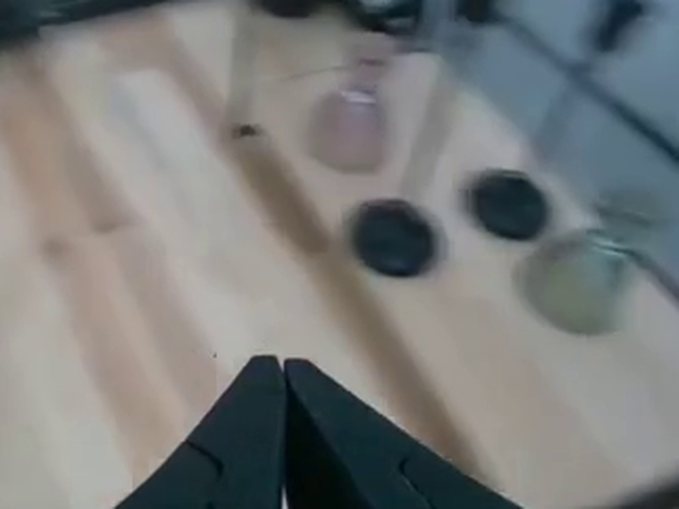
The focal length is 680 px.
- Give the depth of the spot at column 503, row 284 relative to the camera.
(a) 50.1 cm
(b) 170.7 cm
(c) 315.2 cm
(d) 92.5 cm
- (a)
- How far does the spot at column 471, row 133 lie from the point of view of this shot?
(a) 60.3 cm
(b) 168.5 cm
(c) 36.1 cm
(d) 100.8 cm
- (a)
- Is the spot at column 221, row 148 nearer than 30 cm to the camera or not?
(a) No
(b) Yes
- (a)
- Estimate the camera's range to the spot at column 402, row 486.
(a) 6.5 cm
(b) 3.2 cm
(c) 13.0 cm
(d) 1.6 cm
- (a)
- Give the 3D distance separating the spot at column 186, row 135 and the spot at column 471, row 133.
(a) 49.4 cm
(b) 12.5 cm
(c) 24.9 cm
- (c)
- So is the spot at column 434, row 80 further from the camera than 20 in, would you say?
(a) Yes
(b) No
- (a)
